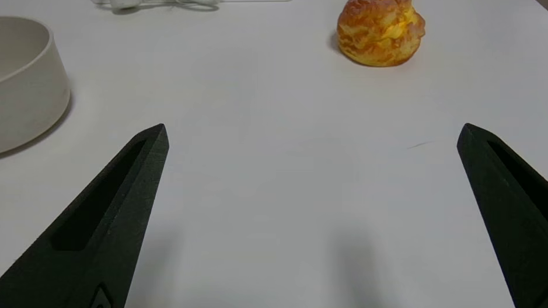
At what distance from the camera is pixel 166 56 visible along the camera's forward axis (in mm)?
361

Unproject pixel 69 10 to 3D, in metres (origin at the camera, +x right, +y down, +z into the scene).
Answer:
(-0.239, -0.167, 0.443)

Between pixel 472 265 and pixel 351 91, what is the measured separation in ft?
0.564

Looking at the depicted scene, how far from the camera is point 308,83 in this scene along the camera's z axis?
328 millimetres

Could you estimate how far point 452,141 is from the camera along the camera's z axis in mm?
272

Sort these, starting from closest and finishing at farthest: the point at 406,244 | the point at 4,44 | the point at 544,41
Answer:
the point at 406,244 < the point at 4,44 < the point at 544,41

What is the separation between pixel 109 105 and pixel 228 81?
0.098 meters

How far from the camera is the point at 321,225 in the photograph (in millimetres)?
214

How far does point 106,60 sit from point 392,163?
27.1 cm

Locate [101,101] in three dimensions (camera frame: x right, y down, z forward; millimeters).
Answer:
(-137, -42, 304)

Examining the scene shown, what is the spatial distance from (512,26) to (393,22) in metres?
0.193

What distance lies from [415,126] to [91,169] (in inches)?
9.05

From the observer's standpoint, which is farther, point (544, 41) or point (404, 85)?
point (544, 41)

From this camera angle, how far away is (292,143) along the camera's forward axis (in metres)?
0.268

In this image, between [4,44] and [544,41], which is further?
[544,41]

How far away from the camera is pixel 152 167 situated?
0.376 ft

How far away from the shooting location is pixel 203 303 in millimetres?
179

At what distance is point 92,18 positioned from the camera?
16.81 inches

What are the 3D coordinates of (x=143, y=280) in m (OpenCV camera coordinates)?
(-0.065, 0.062, 0.188)

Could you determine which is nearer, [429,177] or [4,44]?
[429,177]

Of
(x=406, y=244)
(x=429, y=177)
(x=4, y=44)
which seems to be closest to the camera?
(x=406, y=244)

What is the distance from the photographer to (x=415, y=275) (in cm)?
19.1

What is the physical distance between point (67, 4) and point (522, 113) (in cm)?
49.4
